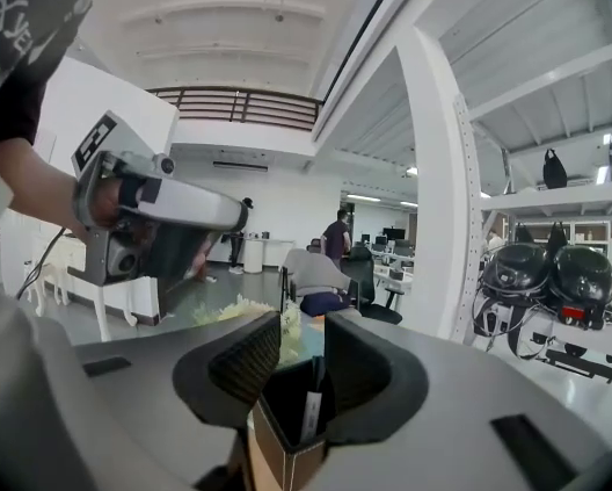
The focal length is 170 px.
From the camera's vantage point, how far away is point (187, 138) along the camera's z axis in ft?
7.844

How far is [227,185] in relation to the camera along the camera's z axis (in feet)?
12.189

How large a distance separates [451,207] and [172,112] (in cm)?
220.1

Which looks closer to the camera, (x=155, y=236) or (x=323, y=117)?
(x=155, y=236)

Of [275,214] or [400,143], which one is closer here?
[400,143]

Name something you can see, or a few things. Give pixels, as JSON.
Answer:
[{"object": "pen holder", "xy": [288, 435]}, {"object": "dark marker", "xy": [307, 410]}]

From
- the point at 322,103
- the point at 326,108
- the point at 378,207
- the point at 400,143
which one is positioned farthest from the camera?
the point at 378,207

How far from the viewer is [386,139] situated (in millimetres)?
2444

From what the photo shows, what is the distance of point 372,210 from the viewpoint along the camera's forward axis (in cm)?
537.3

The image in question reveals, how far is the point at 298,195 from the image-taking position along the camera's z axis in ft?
13.421

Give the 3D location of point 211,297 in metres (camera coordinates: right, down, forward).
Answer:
(-1.228, 0.702, 2.099)

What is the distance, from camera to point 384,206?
535.1 cm

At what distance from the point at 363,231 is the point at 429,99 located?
4877mm

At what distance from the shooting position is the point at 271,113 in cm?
273.8

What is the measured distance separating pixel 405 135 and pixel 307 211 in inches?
103.25

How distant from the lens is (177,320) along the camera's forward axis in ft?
4.635

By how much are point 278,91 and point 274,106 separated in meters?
3.477

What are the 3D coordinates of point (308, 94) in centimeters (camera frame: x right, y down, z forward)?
(12.2, -429.8, 400.6)
